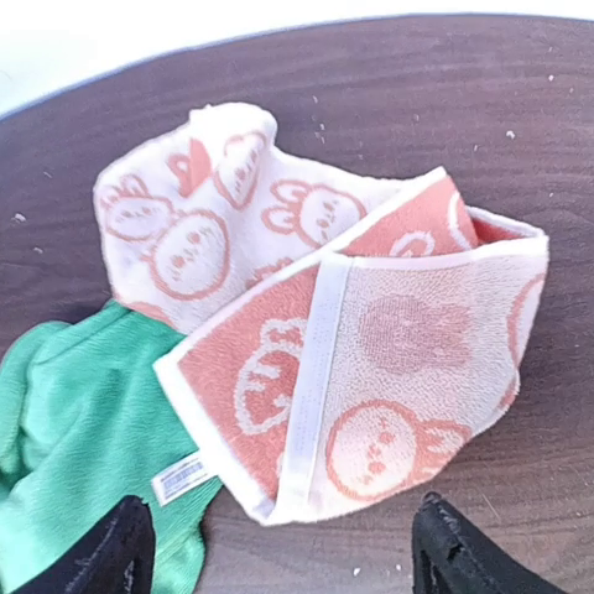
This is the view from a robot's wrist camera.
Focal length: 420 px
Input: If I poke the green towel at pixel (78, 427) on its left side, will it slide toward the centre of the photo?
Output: yes
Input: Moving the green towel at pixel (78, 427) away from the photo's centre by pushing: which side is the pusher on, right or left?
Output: right
